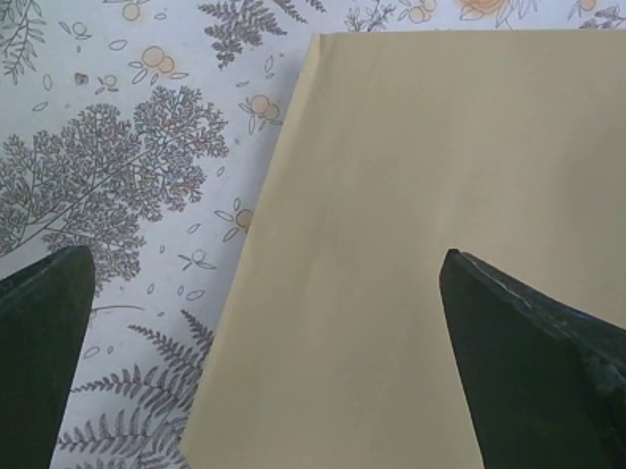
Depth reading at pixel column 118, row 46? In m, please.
0.296
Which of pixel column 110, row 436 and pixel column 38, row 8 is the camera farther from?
pixel column 110, row 436
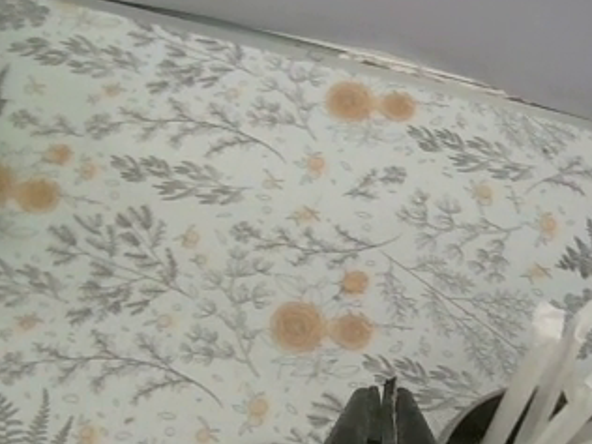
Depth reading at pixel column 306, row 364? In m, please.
0.533
